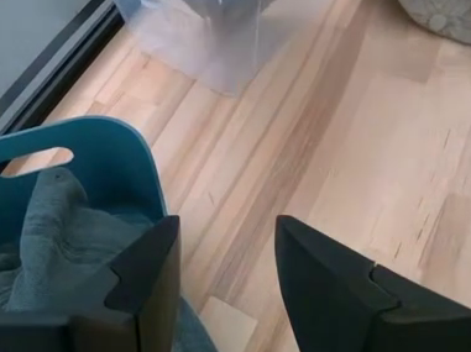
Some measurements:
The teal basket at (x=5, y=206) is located 26.4 cm from the end effector's fingertips.
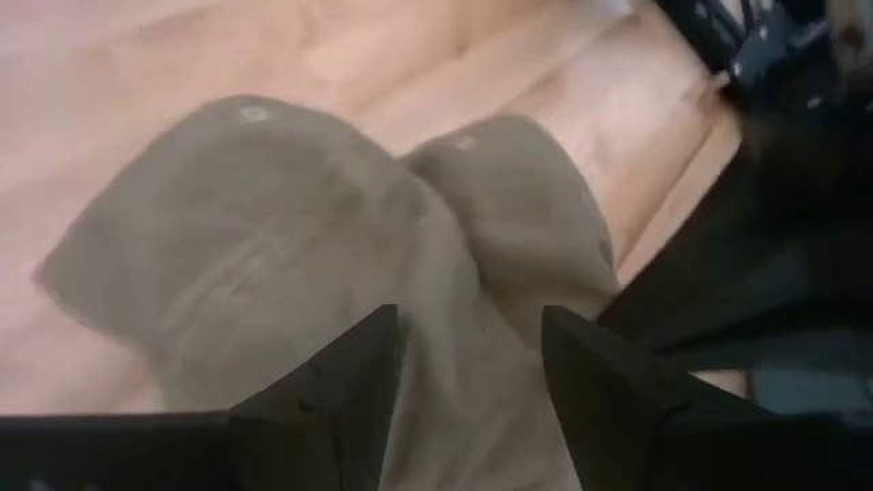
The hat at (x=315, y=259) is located 8.7 cm from the end effector's fingertips.
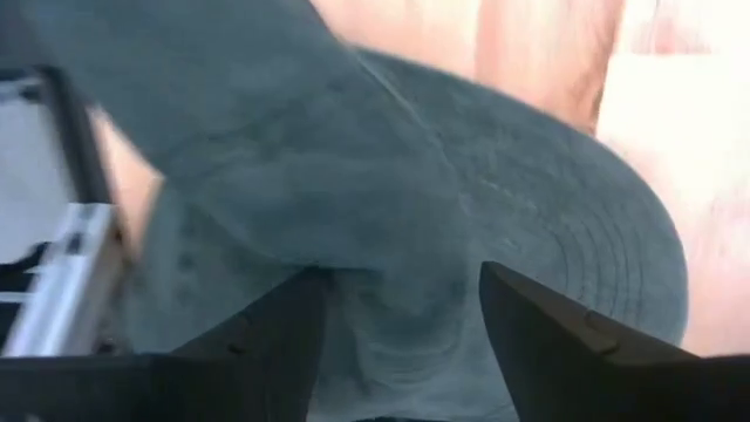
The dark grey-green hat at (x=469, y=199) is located 4.5 cm from the end effector's fingertips.
